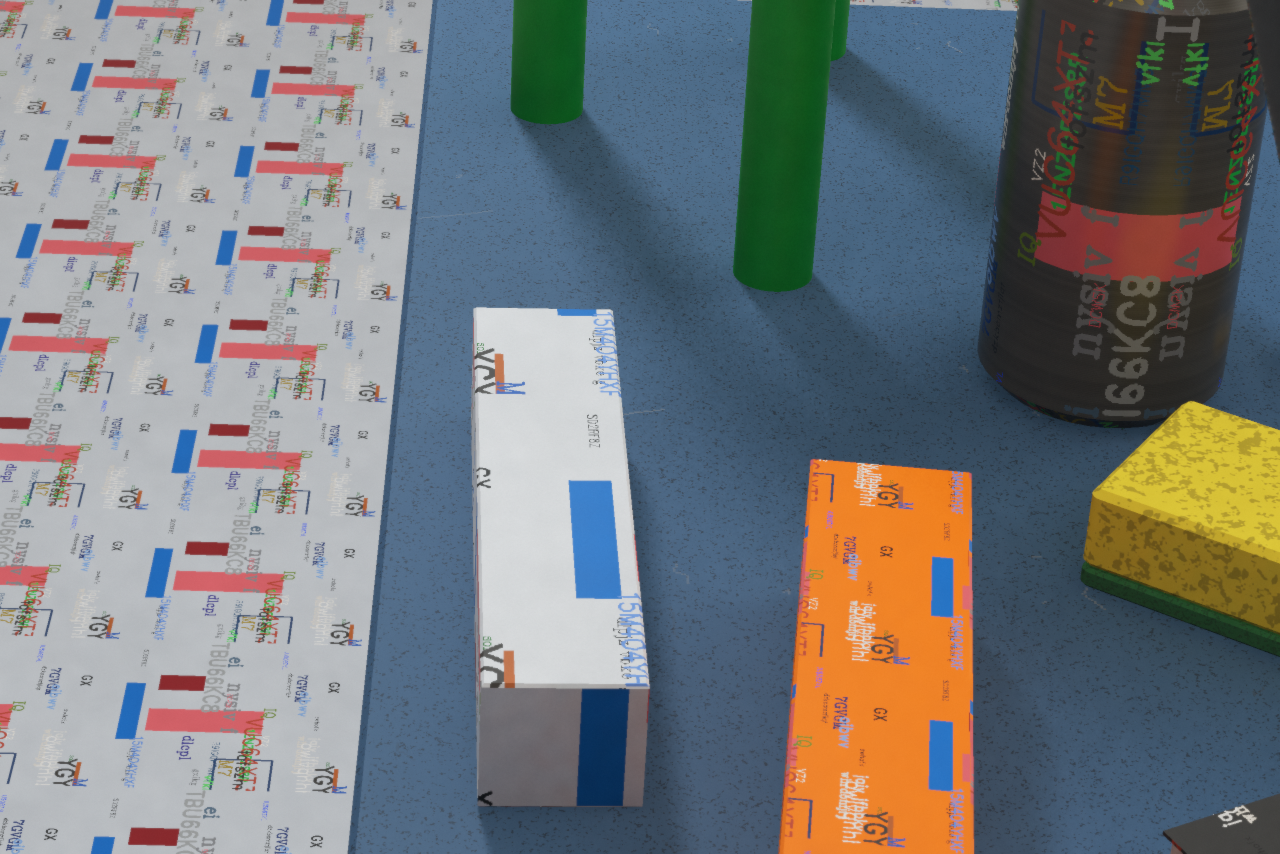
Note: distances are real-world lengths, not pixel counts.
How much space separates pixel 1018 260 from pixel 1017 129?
39 millimetres

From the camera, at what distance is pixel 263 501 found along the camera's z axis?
8.193ft

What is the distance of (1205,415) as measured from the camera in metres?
0.876

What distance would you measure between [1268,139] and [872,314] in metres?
0.205

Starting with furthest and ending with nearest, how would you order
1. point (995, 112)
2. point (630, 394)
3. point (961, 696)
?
point (995, 112)
point (630, 394)
point (961, 696)

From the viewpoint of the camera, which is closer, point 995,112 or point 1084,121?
point 1084,121

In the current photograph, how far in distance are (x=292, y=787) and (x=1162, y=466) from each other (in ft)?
4.610

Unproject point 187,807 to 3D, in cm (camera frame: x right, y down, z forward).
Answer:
(-31.0, 26.1, 215.7)

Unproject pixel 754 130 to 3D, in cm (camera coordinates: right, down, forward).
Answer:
(3.5, -9.1, 96.7)

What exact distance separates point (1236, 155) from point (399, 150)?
2.213 metres

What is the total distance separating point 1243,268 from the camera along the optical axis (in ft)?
3.346

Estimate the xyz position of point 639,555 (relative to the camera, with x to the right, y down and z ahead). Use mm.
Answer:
(0, 35, 856)

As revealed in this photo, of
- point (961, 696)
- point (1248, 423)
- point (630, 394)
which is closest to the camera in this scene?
point (961, 696)

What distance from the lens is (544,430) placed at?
840 millimetres

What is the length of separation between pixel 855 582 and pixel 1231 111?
0.198 meters

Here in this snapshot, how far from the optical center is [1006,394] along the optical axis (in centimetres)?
94.2

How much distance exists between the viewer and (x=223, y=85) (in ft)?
10.376

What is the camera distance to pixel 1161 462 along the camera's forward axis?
853mm

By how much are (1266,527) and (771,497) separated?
14.0cm

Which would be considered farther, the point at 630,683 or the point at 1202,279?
the point at 1202,279

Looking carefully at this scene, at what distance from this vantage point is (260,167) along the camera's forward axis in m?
3.008

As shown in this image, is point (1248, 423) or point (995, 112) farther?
point (995, 112)

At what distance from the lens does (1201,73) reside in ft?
2.835
